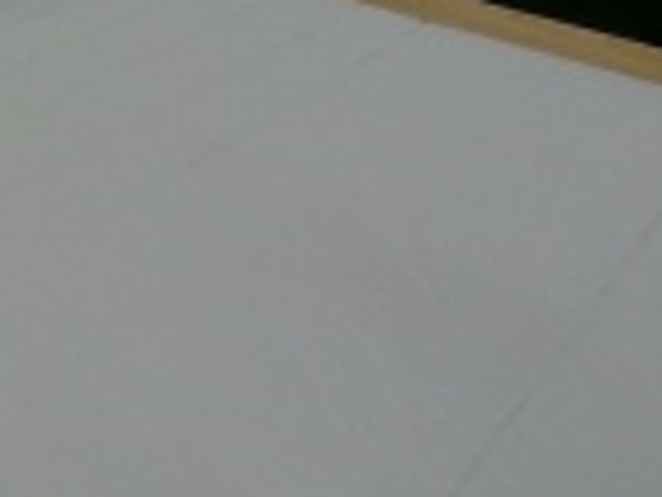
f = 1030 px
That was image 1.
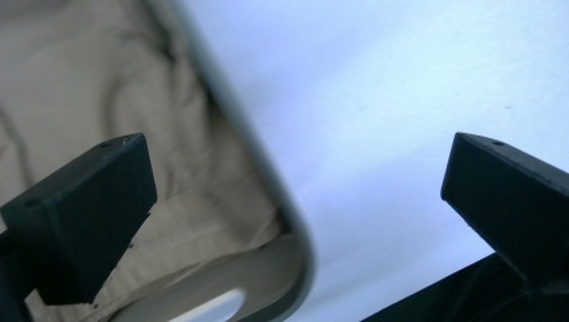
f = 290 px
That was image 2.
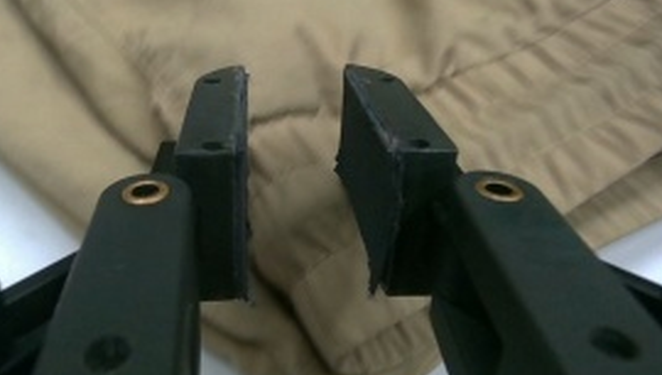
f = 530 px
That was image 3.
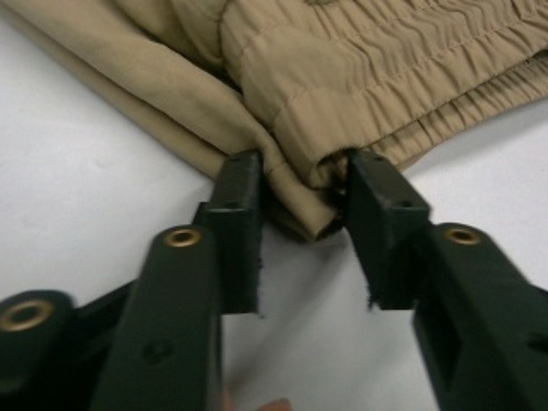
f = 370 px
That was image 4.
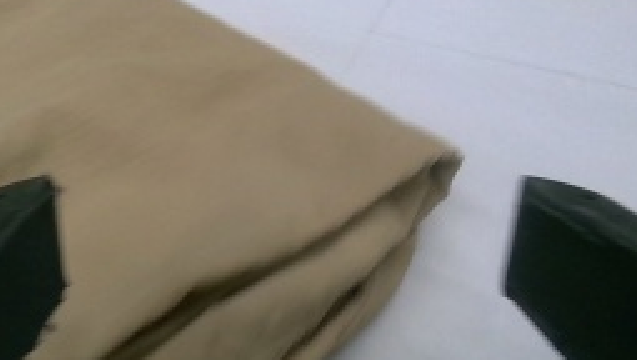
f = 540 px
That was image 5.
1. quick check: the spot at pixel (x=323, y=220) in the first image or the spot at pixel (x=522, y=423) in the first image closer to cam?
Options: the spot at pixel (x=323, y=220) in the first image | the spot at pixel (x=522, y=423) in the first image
the spot at pixel (x=522, y=423) in the first image
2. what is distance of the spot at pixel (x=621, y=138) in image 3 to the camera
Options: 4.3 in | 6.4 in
6.4 in
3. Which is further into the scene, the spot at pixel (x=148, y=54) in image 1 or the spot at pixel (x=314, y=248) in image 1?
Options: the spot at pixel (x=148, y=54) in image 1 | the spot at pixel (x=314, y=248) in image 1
the spot at pixel (x=148, y=54) in image 1
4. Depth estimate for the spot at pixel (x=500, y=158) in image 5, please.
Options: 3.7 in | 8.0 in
8.0 in
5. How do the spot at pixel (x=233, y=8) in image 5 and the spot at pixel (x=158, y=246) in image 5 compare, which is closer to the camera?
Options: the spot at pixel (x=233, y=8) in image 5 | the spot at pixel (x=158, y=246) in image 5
the spot at pixel (x=158, y=246) in image 5
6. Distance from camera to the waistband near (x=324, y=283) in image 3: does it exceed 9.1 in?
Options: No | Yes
No
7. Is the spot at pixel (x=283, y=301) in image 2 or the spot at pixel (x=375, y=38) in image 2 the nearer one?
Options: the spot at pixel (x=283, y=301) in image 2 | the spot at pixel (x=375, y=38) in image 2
the spot at pixel (x=375, y=38) in image 2
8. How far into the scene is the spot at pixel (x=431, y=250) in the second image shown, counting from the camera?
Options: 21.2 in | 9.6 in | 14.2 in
9.6 in
